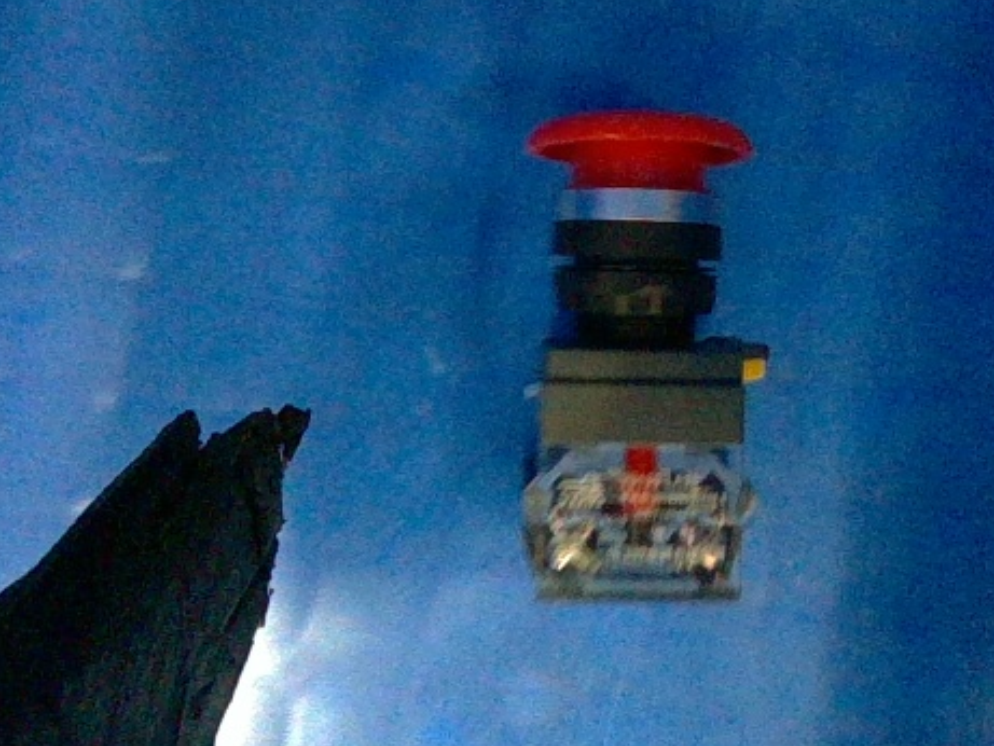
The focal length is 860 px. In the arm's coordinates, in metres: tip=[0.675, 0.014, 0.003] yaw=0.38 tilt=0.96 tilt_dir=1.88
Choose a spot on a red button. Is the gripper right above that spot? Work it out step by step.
Red button: at (634, 350)
Going straight down, the gripper lands at: (588, 507)
Error right in the image ≈ 0.007 m
Error up in the image ≈ 0.026 m
Image right, in the arm's axes = (cos(yaw), sin(yaw)) = (cos(0.38), sin(0.38)) = (0.929, 0.371)
Image up, in the arm's axes = (-sin(yaw), cos(yaw)) = (-0.371, 0.929)
Move = error right × image right + error up × image up = 0.007 × (0.929, 0.371) + 0.026 × (-0.371, 0.929) = (-0.003, 0.027) m
New position = tip + move = (0.675, 0.014) + (-0.003, 0.027) = (0.672, 0.041) m
Length of the move = √((-0.003)² + 0.027²) = 0.027 m
Lined up (within 0.02 m)? 0.027 ≥ 0.02, so no
